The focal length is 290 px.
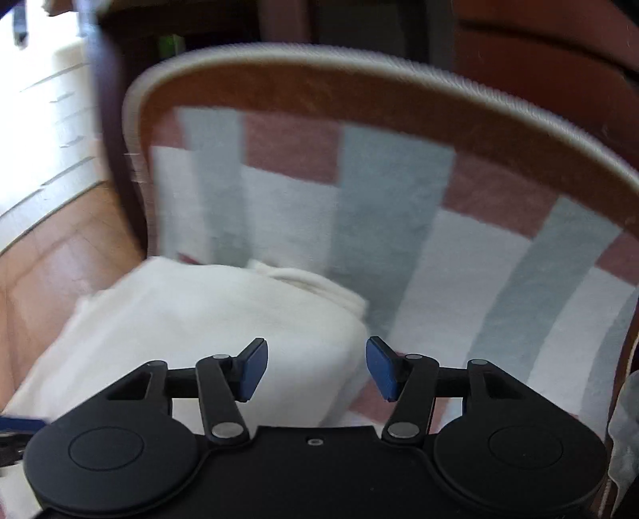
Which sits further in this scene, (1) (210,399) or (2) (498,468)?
(1) (210,399)

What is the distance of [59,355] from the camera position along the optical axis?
0.22 metres

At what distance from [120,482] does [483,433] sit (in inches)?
2.92

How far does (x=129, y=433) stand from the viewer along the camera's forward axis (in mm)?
50

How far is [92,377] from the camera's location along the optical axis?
0.19 meters

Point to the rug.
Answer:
(399, 224)

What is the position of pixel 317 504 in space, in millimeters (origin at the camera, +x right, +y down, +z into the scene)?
(1, 37, 40)

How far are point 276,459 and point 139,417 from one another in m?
0.03

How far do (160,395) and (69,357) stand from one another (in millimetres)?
252

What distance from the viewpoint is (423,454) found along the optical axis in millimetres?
51

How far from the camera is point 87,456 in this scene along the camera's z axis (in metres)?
0.04

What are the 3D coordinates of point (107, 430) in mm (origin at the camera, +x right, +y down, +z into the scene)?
(-46, 33, 50)

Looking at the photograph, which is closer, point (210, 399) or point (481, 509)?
point (481, 509)

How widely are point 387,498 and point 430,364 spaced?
0.06 meters

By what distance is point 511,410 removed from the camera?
0.188 ft

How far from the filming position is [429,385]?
7.7 cm

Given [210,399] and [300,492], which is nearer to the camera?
[300,492]

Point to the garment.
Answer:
(192, 319)

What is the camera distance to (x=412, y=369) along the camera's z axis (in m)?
0.09
